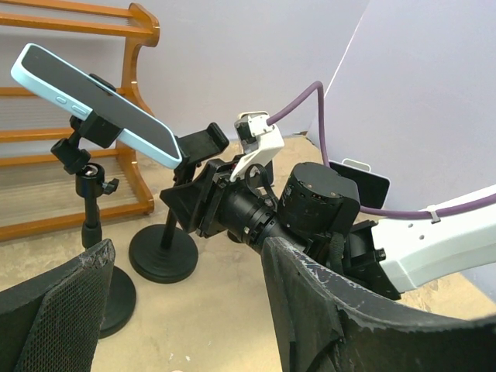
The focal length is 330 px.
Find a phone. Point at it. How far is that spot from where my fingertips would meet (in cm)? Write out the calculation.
Where the fingertips would meet: pixel (195, 245), depth: about 14.8 cm
Phone: pixel (46, 75), depth: about 24.4 cm
Forward = object depth - fingertip depth = 24.4 - 14.8 = 9.6 cm
Right of the fingertips: about -11.5 cm
Down from the fingertips: about -10.9 cm
Straight-line distance = sqrt(forward^2 + right^2 + down^2) = sqrt(9.6^2 + (-11.5)^2 + (-10.9)^2) = 18.5 cm
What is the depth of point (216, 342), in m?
0.45
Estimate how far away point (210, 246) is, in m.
0.58
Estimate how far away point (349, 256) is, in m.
0.34
